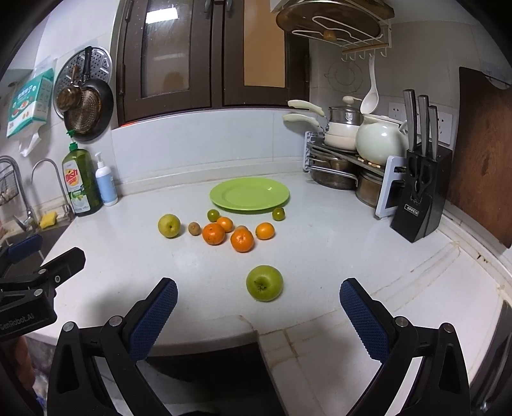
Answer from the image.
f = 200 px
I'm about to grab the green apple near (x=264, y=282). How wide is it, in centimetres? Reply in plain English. From the image, the width of the green apple near (x=264, y=282) is estimated at 4.8 cm.
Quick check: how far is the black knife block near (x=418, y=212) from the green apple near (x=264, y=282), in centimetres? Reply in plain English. The straight-line distance between the black knife block near (x=418, y=212) and the green apple near (x=264, y=282) is 37.8 cm.
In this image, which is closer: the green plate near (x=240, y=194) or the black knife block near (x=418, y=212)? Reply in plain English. Out of the green plate near (x=240, y=194) and the black knife block near (x=418, y=212), closest to the camera is the black knife block.
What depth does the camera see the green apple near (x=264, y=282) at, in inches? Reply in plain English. From the viewpoint of this photo, the green apple near (x=264, y=282) is 9.6 in away.
